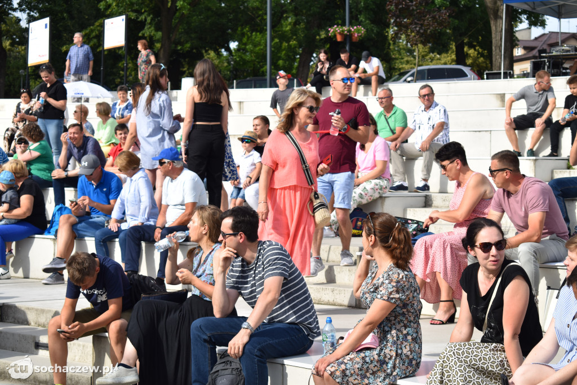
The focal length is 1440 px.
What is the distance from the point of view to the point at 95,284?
10.8 m

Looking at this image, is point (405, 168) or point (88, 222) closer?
point (88, 222)

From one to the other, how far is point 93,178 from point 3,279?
1.78 meters

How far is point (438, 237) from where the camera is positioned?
11703 mm

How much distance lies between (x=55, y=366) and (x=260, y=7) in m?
49.8

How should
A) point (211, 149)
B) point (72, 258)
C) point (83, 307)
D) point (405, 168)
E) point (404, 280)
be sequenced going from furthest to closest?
point (405, 168) > point (211, 149) > point (83, 307) > point (72, 258) > point (404, 280)

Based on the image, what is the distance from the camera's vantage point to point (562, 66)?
1246 inches

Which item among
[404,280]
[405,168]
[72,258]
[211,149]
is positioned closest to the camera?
[404,280]

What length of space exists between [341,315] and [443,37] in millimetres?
39640

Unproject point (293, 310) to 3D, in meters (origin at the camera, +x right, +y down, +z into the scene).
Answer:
(0.03, 0.77, 9.39)

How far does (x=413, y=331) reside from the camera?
8352mm

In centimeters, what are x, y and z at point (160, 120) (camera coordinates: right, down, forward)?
(-148, -83, 1667)

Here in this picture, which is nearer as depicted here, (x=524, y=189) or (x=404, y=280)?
(x=404, y=280)

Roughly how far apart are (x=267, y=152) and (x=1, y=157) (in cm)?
951

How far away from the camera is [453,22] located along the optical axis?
51219 millimetres

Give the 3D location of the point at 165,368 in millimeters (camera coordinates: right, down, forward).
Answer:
(-872, 1252, 10219)

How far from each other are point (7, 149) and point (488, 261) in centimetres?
1728

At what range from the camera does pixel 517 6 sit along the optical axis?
32.9 m

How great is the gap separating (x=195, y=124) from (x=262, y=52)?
2245 inches

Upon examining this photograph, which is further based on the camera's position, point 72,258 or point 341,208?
point 341,208

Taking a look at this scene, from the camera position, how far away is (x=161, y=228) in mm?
14867

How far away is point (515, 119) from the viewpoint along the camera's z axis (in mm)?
20812

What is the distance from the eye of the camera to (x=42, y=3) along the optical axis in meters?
67.4
